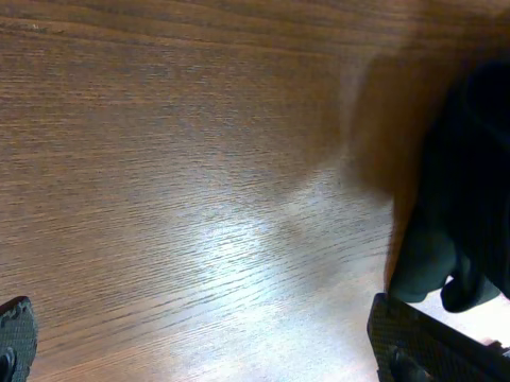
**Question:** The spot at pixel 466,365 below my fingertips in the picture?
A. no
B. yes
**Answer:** B

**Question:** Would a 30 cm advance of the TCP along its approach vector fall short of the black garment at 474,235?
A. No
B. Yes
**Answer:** A

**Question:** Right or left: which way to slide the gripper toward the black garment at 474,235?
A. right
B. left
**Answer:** A

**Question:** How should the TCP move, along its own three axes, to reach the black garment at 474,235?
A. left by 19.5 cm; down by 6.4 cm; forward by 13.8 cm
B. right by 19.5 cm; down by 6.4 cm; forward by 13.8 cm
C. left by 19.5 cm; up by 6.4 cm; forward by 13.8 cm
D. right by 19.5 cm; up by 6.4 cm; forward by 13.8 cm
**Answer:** B

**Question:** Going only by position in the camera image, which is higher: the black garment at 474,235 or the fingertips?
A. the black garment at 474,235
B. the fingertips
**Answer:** A

